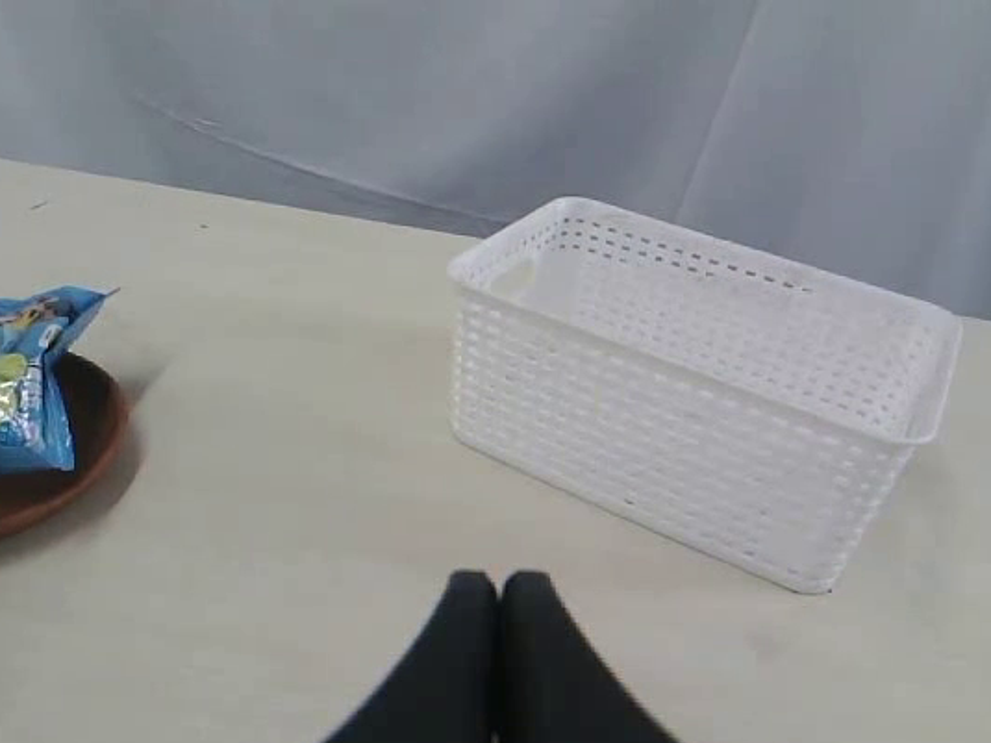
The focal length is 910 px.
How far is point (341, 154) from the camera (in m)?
1.017
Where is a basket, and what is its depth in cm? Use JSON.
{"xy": [732, 397], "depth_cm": 36.0}
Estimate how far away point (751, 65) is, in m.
0.868
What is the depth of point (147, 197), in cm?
66.9
